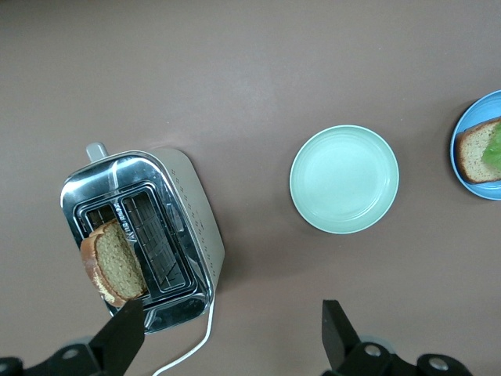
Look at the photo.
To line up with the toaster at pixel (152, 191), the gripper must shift left.
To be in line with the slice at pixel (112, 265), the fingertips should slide seventeen centimetres left.
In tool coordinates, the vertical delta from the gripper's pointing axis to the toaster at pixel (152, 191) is four centimetres up.
